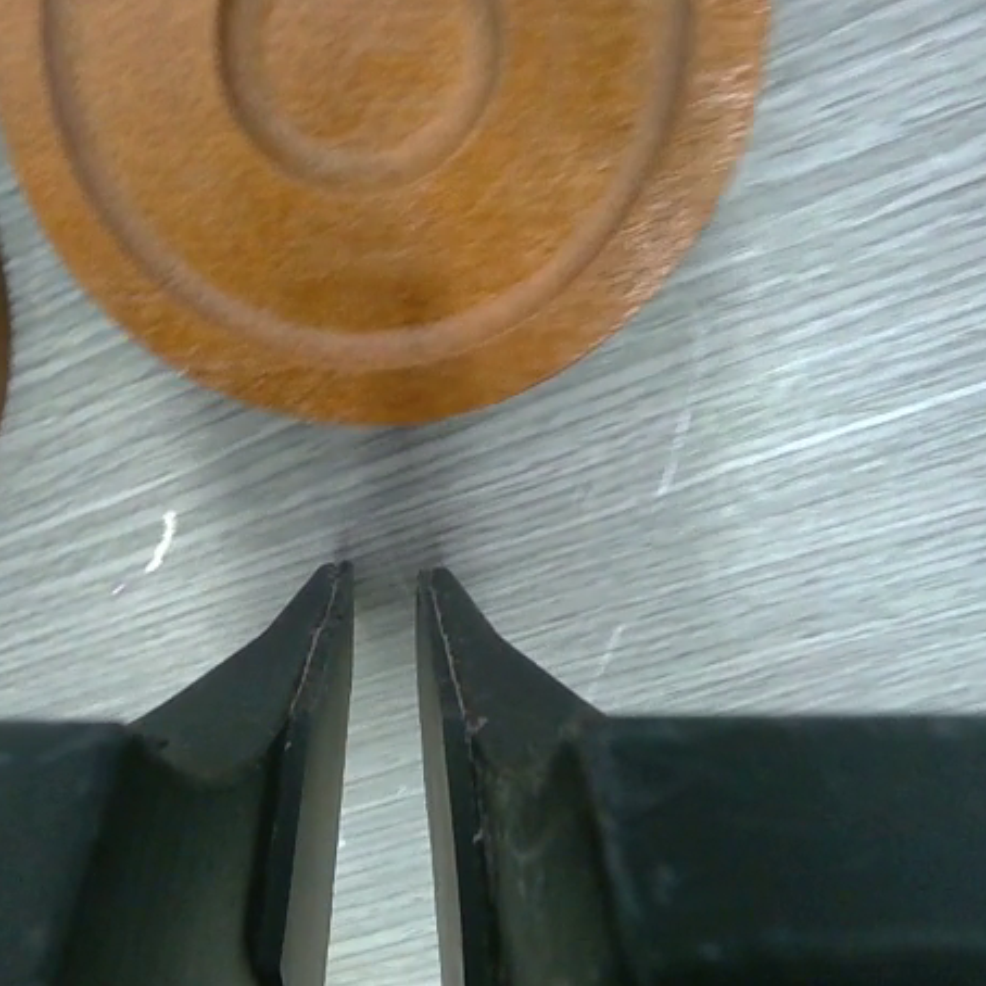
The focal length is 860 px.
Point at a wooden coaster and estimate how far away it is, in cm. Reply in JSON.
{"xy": [370, 185], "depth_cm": 12.6}
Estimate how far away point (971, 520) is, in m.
0.138
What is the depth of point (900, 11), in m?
0.119
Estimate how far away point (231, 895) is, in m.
0.056
